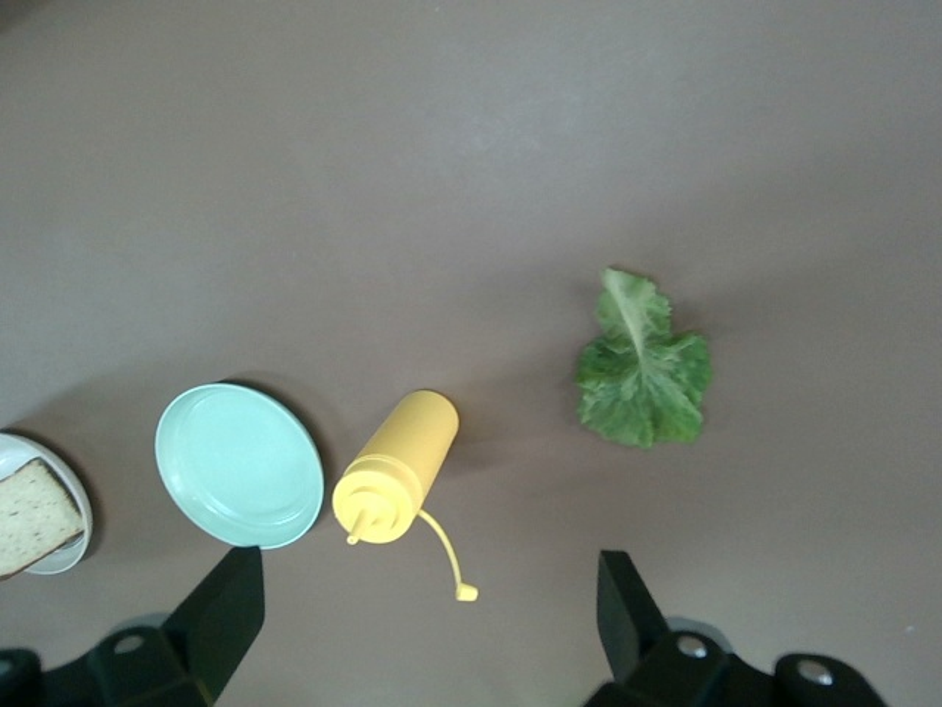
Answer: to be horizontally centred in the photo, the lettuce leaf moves left.
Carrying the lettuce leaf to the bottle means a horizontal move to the left in the frame.
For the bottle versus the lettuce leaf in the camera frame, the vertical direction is down.
